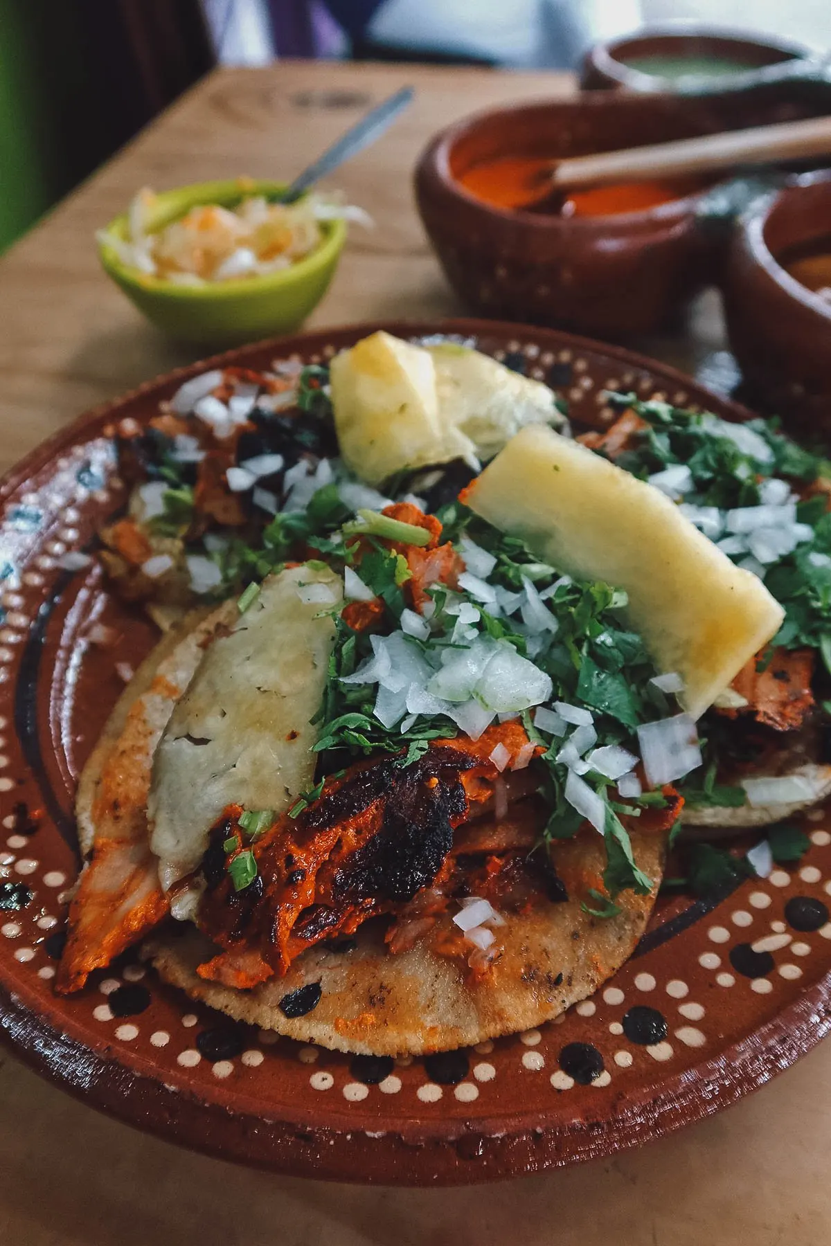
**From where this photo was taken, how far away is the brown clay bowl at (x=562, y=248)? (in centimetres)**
38.2

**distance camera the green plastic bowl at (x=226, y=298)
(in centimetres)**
38.3

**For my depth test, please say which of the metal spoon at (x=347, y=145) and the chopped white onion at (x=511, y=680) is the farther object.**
metal spoon

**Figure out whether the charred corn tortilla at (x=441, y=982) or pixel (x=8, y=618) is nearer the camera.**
charred corn tortilla at (x=441, y=982)

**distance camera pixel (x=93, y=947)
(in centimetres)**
23.9

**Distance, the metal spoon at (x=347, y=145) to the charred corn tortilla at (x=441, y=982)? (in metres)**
0.342

